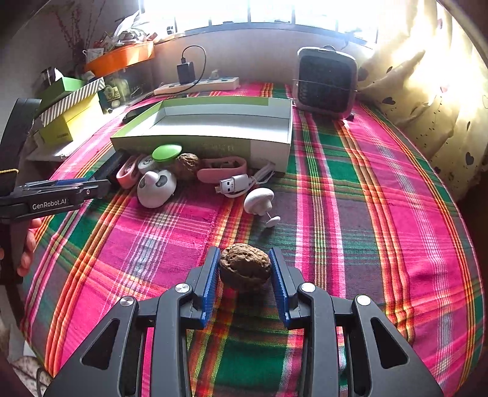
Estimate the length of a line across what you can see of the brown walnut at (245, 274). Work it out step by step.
Real span ≈ 2.9 cm
Edges: (245, 243), (245, 293)
Span in pixels = 293 − 243 = 50 px
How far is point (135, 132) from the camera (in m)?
0.253
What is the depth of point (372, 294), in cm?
10.2
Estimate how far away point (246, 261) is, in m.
0.097
